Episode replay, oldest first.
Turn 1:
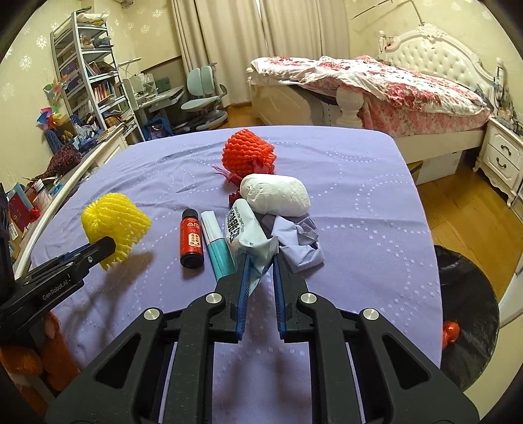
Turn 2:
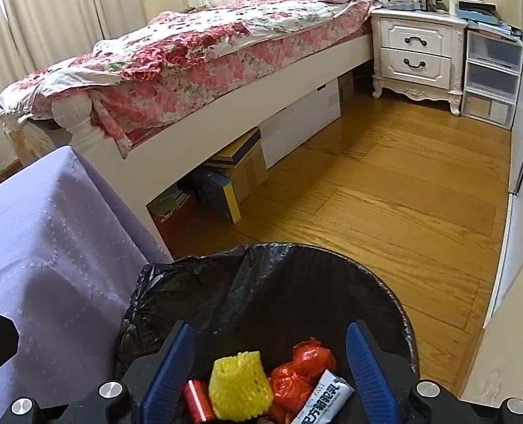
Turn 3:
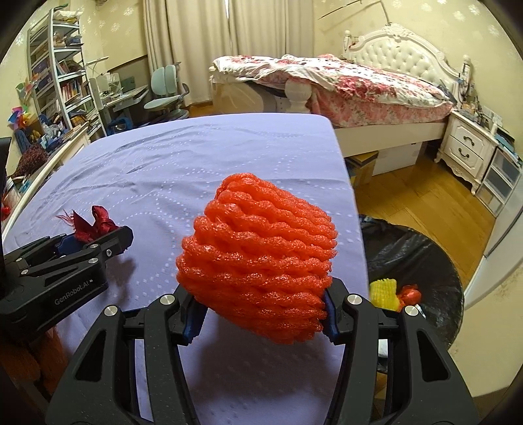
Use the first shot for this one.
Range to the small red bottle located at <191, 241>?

Estimated at 0.184 m.

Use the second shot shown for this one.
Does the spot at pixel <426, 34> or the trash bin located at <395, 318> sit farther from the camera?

The spot at pixel <426, 34> is farther.

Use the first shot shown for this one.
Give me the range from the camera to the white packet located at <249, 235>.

Estimated at 0.136 m.

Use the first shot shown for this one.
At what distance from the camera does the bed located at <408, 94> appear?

0.539 m, roughly.

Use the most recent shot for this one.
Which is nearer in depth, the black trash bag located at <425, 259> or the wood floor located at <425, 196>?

The black trash bag is nearer the lens.

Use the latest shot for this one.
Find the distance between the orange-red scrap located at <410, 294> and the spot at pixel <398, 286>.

It's about 0.034 m.

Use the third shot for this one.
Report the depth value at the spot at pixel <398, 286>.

It's 0.310 m away.

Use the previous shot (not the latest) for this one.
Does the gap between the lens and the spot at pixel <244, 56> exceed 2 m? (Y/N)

N.

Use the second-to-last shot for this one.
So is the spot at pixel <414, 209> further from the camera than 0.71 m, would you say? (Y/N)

Y.

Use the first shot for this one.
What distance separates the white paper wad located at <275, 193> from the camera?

I'd say 0.185 m.

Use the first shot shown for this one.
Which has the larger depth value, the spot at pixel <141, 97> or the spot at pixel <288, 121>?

I think the spot at pixel <141, 97>.

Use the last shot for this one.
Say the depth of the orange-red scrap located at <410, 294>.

0.282 m from the camera.

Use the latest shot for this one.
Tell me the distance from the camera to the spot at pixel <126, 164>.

Somewhere near 0.308 m.

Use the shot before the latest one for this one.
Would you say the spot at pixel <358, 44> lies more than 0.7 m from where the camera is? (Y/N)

Y.

